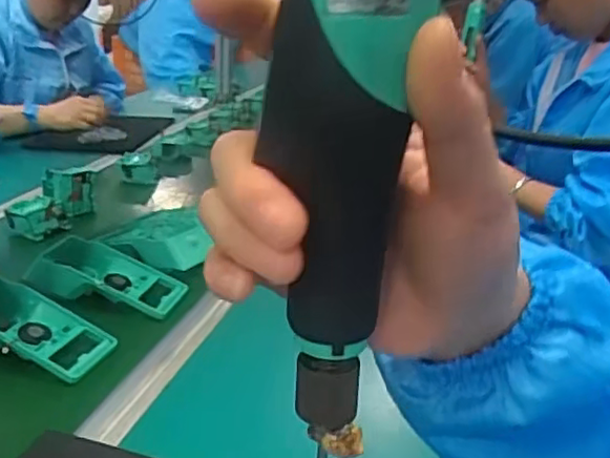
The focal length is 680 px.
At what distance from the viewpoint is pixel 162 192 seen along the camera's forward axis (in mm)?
1242

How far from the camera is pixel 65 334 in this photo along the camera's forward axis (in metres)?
0.684

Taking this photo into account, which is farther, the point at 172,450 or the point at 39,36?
the point at 39,36

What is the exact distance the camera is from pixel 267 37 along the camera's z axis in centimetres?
21.7

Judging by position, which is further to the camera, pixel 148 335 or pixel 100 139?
pixel 100 139

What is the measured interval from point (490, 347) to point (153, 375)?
1.454 ft

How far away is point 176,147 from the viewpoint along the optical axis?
4.639 feet

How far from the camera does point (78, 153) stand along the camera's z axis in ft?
4.578

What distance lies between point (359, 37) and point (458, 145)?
0.138 feet

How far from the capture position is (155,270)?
32.77 inches

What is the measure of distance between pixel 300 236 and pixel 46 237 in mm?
861

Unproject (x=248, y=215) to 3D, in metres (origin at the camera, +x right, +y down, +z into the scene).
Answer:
(-0.017, -0.004, 0.198)

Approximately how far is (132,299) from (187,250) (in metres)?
0.124

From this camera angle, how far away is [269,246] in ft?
0.643

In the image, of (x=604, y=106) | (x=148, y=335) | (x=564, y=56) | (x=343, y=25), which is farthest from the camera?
(x=564, y=56)

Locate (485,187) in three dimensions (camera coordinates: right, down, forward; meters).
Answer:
(0.054, -0.013, 0.212)

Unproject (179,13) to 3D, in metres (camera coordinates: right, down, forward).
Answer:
(-0.515, -0.881, 2.727)

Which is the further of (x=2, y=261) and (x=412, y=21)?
(x=2, y=261)

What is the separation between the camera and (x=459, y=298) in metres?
0.251

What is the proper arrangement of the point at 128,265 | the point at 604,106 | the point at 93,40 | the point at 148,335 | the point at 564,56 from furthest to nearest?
1. the point at 93,40
2. the point at 564,56
3. the point at 604,106
4. the point at 128,265
5. the point at 148,335

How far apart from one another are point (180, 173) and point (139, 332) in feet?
2.138

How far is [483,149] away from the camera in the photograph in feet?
0.666

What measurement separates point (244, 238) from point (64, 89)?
1456mm
